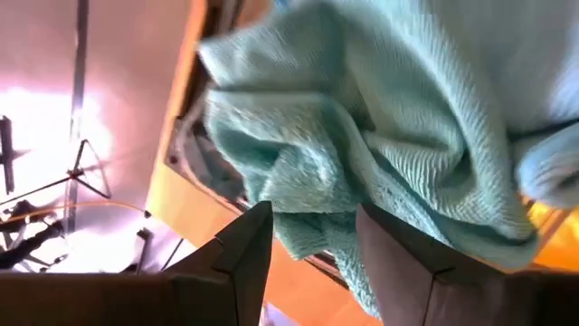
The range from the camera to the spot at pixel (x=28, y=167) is 7.3 ft.
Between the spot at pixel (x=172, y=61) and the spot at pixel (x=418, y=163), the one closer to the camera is the spot at pixel (x=418, y=163).
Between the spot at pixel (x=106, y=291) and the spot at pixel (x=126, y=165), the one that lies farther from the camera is the spot at pixel (x=126, y=165).
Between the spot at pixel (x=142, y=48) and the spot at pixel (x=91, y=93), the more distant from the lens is the spot at pixel (x=91, y=93).
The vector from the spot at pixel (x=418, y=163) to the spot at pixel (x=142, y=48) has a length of 5.1 ft.
